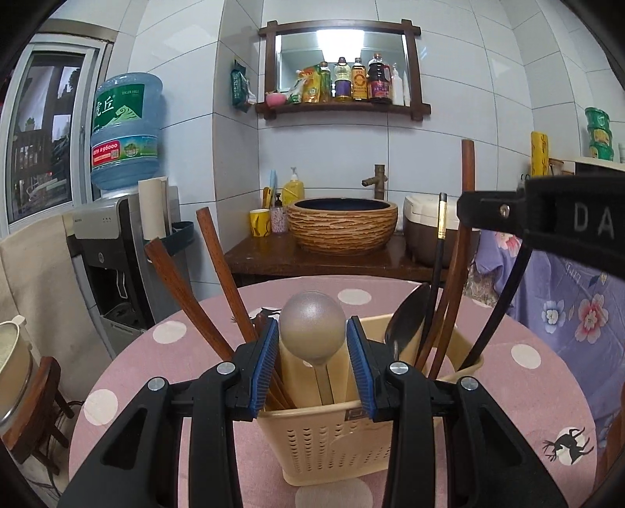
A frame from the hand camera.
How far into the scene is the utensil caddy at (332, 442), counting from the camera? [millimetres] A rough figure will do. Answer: 114 mm
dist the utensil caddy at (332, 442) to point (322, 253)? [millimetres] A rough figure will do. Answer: 638 mm
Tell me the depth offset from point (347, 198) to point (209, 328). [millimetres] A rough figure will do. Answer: -863 mm
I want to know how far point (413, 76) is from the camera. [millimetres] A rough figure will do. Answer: 745 mm
